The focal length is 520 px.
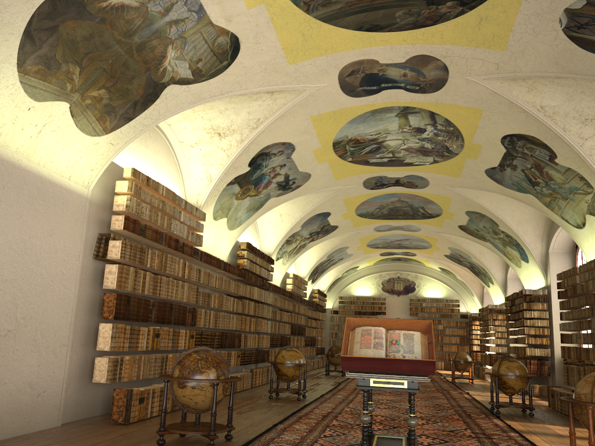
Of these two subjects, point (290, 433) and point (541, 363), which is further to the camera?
point (541, 363)

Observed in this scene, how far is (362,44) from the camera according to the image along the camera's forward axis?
10.3 meters

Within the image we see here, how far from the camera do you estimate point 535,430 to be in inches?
419

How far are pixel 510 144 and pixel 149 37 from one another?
9533mm

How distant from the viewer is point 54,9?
23.0 ft

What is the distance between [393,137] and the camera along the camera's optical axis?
1498 cm

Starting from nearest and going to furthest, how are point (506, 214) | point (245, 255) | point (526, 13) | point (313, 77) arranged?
point (526, 13), point (313, 77), point (245, 255), point (506, 214)

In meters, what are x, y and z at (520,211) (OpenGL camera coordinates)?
(8.17, 0.79, -18.85)

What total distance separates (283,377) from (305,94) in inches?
298

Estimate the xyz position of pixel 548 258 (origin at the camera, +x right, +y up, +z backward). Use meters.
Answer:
(9.43, -0.93, -19.33)

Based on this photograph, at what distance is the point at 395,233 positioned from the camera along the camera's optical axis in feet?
91.7

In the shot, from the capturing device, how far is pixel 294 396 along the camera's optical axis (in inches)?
589

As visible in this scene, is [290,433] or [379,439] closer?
[379,439]

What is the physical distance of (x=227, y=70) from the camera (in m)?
10.2

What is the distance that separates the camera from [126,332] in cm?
985

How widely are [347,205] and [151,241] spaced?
12.0m

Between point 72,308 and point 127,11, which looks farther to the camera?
point 72,308

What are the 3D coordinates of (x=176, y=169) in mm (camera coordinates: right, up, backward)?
(-3174, 1686, -13563)

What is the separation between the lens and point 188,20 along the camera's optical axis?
28.0ft

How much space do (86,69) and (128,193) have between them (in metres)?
2.66

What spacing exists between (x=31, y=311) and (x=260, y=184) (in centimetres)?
874

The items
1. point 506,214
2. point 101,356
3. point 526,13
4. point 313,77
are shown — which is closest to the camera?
point 526,13

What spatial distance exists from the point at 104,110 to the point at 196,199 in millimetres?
5251
